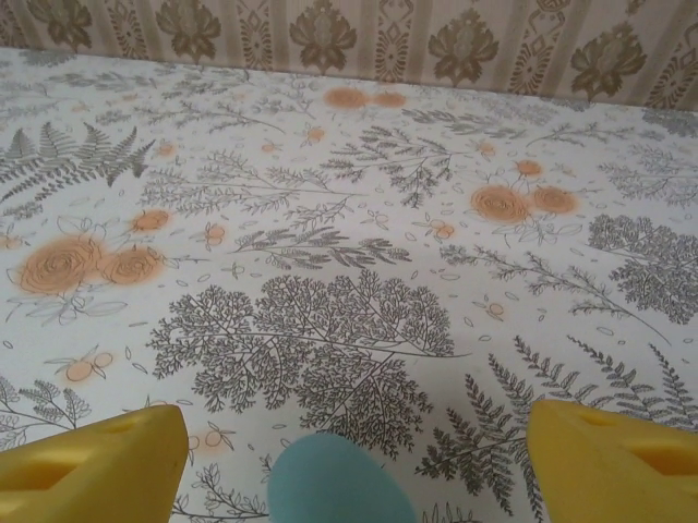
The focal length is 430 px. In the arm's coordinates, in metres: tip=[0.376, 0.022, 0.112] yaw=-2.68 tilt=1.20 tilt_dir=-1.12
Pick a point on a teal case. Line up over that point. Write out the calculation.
Teal case: at (339, 482)
Where the gripper would land: (349, 510)
Offset right in the image: about -0.004 m
Offset up in the image: about 0.009 m
Image right, in the arm's axes = (cos(yaw), sin(yaw)) = (cos(-2.68), sin(-2.68)) = (-0.895, -0.445)
Image up, in the arm's axes = (-sin(yaw), cos(yaw)) = (0.445, -0.895)
Move = offset right * image right + offset up * image up = -0.004 * (-0.895, -0.445) + 0.009 * (0.445, -0.895) = (0.008, -0.006) m
Goal = tip + move = (0.376, 0.022) + (0.008, -0.006) = (0.384, 0.016) m
Distance to move = sqrt(0.008^2 + (-0.006)^2) = 0.010 m
Lined up already (within 0.02 m)? 0.010 < 0.02, so yes
